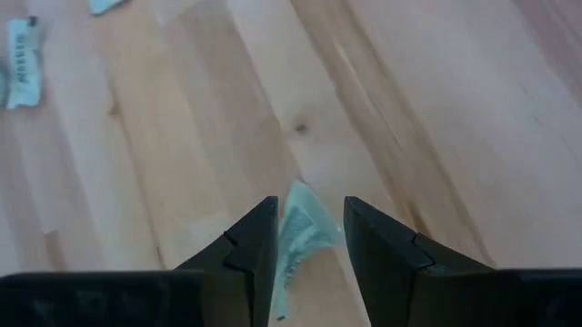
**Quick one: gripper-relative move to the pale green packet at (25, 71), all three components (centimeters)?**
left: 18.8, up: 4.3, forward: 11.0

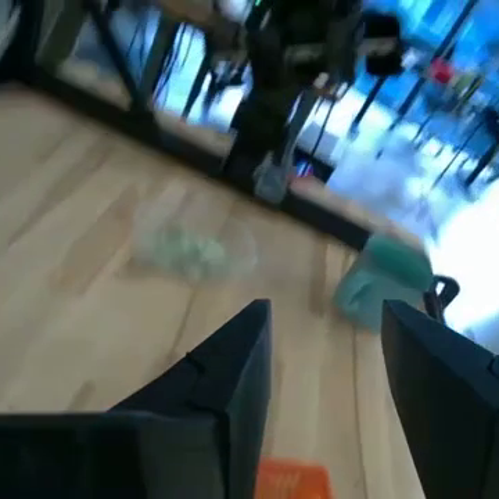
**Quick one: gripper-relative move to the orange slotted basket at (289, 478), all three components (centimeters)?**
left: 1.4, down: 23.4, forward: 16.7

